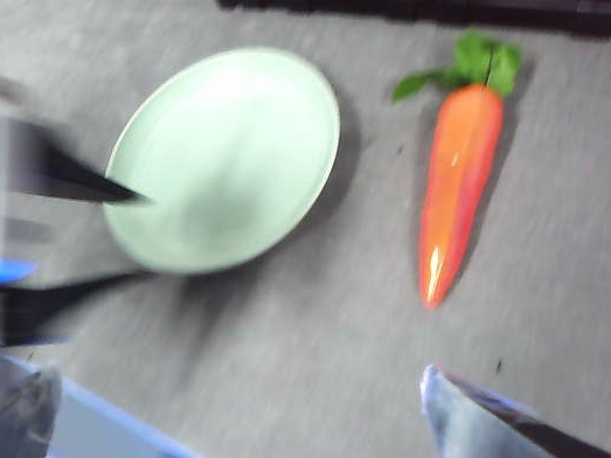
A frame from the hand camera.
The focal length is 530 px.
The photo places the carrot located at (479, 76) at a depth of three hundred fifty-nine millimetres.
Measured against the claw, the green plate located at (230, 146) lies left.
Lining up the fingers on the carrot located at (479, 76) means moving them one hundred fifty-eight millimetres to the right and seventy millimetres up.
In the gripper frame, the green plate's up/down displacement from the approach line is fifteen millimetres up.
